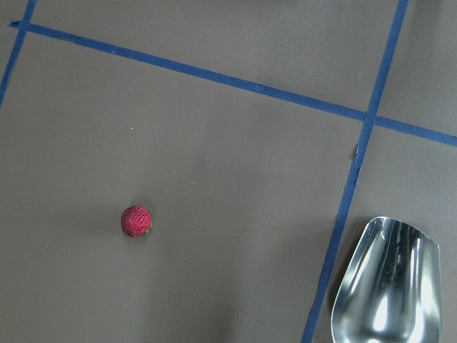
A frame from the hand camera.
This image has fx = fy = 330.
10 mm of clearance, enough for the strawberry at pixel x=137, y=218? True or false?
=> false
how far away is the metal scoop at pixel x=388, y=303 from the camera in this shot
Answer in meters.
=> Depth: 0.314 m.
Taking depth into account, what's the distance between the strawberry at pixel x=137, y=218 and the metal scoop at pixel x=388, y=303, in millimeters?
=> Close to 256 mm.
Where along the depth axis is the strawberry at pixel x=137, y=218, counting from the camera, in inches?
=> I'd say 13.0 in.
